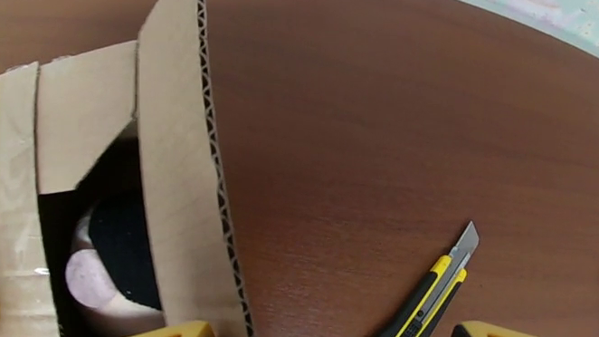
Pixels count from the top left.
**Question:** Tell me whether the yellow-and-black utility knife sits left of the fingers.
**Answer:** no

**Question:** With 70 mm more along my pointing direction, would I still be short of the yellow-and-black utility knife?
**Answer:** yes

